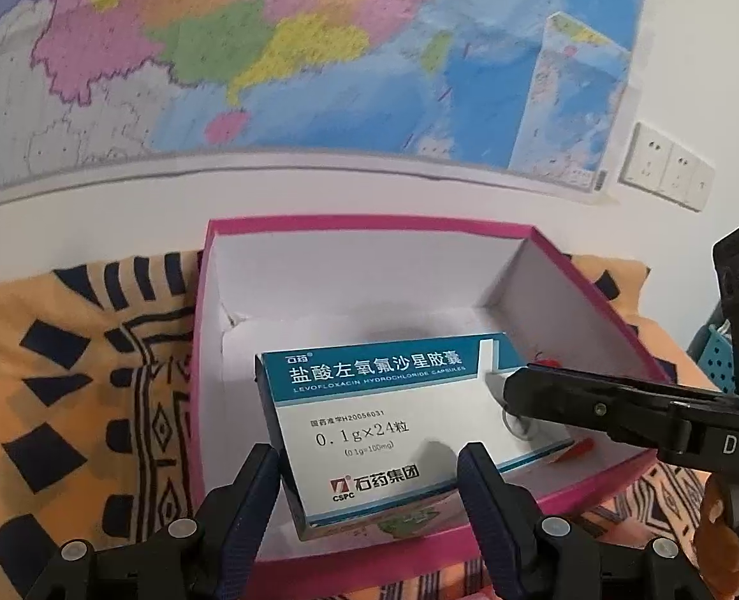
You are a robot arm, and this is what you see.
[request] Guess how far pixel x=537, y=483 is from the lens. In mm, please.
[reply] About 253 mm
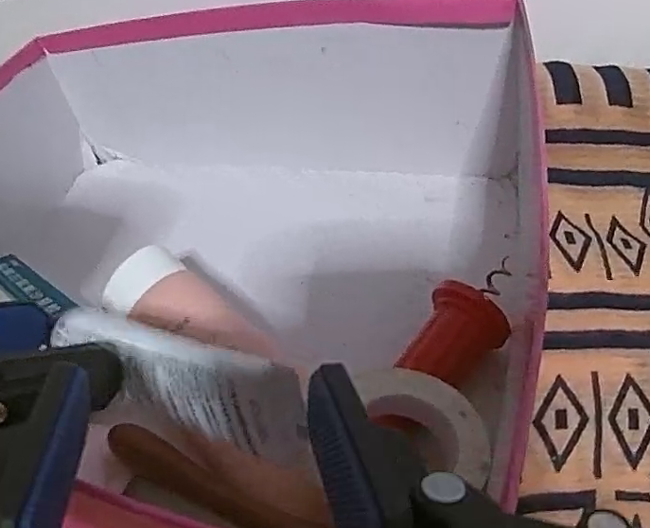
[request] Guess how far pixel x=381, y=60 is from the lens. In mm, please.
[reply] About 278 mm
